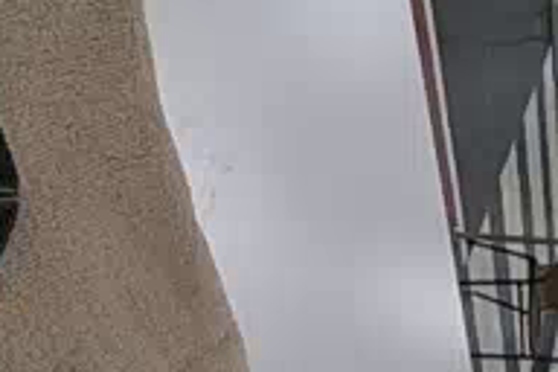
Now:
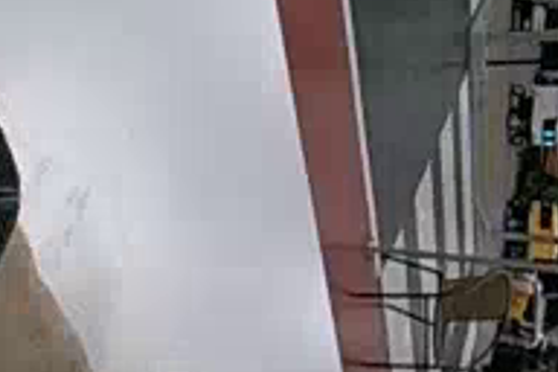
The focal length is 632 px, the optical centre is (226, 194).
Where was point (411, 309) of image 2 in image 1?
[500, 297]
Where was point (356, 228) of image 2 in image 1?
hidden
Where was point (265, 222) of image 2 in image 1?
[396, 196]
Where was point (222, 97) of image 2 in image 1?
[353, 55]
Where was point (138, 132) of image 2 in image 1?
[275, 91]
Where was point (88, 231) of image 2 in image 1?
[230, 202]
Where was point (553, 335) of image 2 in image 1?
out of view
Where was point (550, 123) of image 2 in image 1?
out of view
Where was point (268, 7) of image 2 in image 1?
out of view
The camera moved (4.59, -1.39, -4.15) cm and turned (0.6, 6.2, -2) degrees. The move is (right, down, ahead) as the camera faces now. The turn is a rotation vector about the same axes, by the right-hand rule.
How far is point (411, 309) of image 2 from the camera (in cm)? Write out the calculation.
Same point in image 1: (500, 297)
Lens distortion: small
Without the rotation = (500, 297) rotated by (-0.6, -6.2, 2) degrees = (419, 308)
Shift in x = 419 - 411 = 8 px, too small to triangulate
Depth by eye ≈ 448.5 cm
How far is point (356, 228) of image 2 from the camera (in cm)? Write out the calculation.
Same point in image 1: hidden, so can't triangulate
Depth by eye ≈ 352.5 cm
